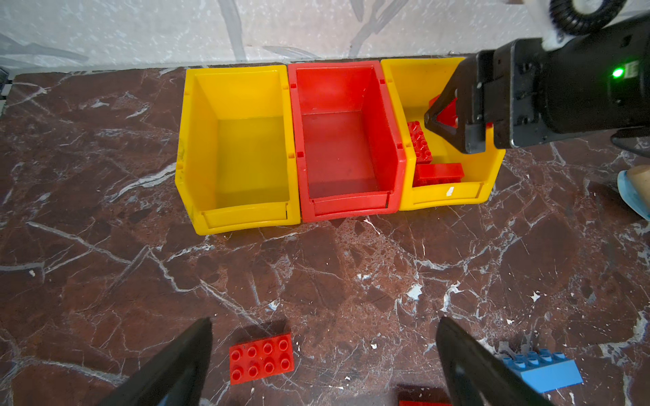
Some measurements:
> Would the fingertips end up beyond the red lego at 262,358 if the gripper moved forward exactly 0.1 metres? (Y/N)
Y
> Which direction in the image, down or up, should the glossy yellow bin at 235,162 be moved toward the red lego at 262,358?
down
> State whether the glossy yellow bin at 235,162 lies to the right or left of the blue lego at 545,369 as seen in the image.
left
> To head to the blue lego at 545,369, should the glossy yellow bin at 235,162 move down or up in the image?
down
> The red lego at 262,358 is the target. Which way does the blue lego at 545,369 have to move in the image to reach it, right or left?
left
